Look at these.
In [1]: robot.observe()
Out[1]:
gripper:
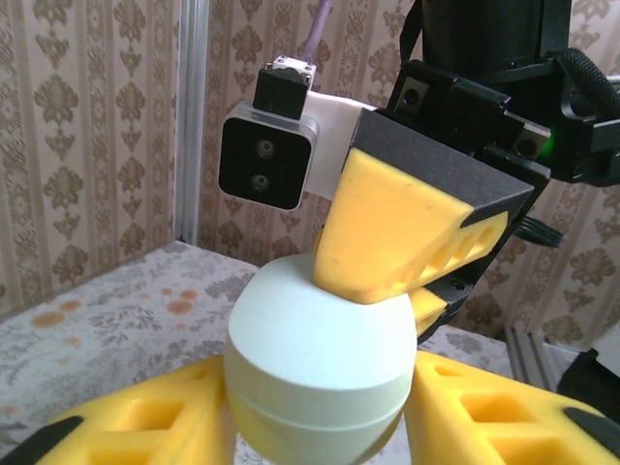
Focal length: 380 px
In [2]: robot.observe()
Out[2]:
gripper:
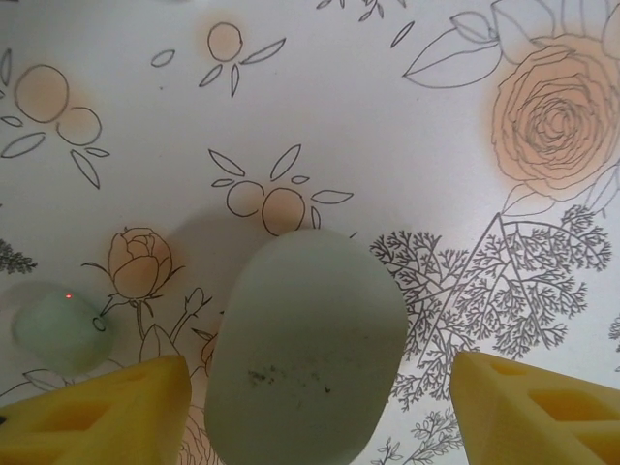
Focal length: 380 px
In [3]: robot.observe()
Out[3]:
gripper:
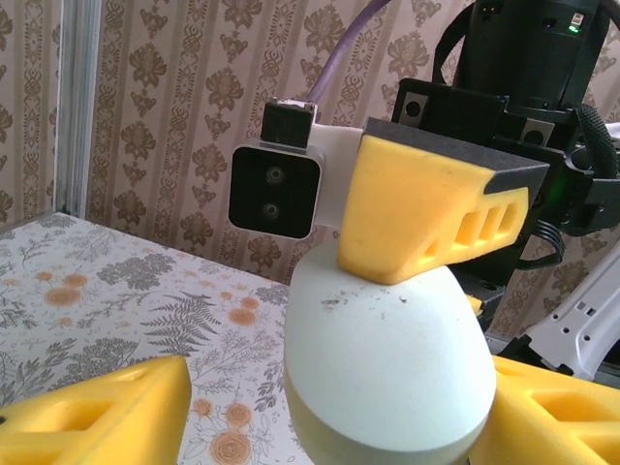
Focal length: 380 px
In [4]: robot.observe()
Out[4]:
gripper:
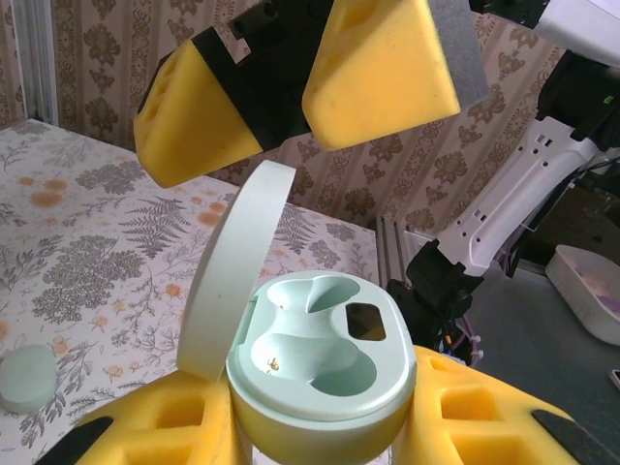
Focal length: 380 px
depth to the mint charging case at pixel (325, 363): 8cm.
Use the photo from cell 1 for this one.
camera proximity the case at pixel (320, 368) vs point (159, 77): The case at pixel (320, 368).
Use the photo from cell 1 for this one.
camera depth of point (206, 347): 54cm.
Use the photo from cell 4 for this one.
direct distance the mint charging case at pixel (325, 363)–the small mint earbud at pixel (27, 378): 39cm.
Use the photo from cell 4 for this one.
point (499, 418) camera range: 6cm.
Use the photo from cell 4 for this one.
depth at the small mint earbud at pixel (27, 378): 34cm.
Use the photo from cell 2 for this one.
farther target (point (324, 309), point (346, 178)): Point (346, 178).
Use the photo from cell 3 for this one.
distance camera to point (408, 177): 9cm.
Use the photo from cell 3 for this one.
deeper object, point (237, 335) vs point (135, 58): Point (135, 58).
